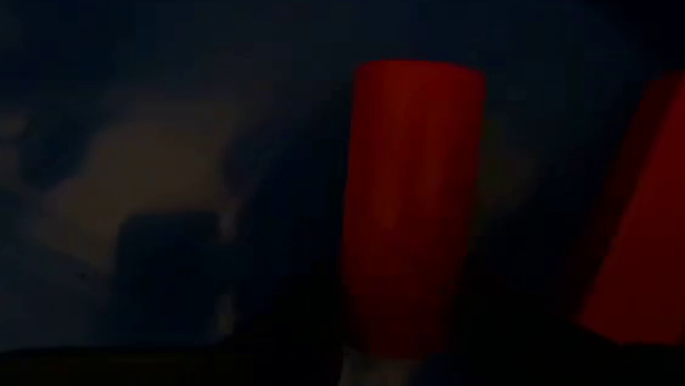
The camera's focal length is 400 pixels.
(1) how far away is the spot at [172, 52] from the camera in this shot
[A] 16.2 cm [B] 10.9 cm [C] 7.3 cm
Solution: B
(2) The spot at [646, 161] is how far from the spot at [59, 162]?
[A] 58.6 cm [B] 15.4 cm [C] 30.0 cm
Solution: B
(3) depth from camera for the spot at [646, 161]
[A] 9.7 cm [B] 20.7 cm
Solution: A
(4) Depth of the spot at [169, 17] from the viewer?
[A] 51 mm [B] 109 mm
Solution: B
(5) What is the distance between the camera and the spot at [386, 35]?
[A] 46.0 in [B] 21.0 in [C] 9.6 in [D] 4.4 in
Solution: D
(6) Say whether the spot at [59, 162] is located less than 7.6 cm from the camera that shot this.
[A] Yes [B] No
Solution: B
